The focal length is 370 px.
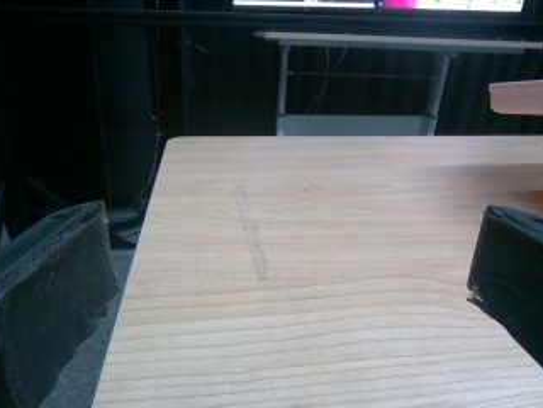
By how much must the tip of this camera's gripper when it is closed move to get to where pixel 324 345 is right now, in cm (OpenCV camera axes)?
(2.3, 6.8, 8.2)

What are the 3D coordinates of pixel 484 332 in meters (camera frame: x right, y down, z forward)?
(0.121, 0.073, 0.213)

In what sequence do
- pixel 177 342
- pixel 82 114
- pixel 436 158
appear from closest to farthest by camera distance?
pixel 177 342 < pixel 436 158 < pixel 82 114

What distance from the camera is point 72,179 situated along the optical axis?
4.015 ft

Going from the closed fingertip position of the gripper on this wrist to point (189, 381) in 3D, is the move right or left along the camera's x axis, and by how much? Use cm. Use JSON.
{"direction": "left", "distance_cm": 4.3}

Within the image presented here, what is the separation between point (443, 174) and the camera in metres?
0.431

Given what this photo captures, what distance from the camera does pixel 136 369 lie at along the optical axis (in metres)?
0.170

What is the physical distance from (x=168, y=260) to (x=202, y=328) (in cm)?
6.9

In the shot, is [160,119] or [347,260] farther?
[160,119]

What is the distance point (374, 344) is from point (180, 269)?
12.9cm

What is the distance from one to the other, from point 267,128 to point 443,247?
3.647ft

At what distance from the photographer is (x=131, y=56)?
3.634 feet

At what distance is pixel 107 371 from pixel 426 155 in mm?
446

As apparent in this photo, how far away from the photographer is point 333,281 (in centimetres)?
24.5

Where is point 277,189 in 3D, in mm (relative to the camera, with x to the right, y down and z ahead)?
(5, -14, 368)

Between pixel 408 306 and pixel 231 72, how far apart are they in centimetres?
116.1

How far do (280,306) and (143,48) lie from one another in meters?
1.112

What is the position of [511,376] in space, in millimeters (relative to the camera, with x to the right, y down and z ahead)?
(120, 86, 188)

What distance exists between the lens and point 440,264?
0.886 feet

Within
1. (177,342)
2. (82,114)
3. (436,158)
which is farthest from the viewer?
(82,114)

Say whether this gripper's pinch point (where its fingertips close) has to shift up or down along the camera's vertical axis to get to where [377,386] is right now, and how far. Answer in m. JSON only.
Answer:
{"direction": "down", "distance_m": 0.080}

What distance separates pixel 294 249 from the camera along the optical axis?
0.276m

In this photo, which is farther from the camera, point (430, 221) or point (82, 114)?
point (82, 114)

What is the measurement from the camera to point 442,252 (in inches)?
11.17

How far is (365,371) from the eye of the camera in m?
0.183

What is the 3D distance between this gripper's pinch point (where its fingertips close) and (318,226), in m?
0.197

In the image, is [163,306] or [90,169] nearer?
[163,306]
